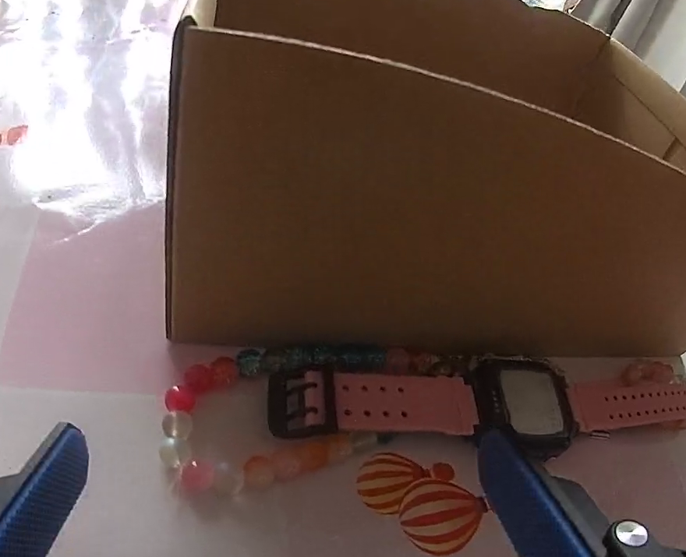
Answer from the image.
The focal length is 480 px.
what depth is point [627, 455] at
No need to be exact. It's about 0.20 m away.
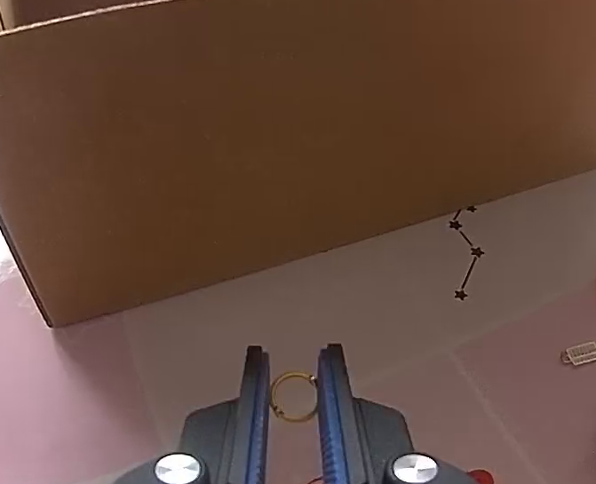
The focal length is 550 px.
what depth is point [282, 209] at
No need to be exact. It's about 0.18 m away.
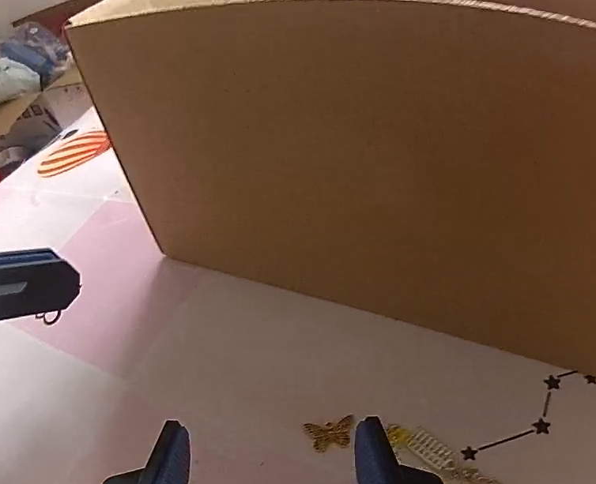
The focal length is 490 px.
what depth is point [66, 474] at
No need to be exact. It's about 0.15 m away.
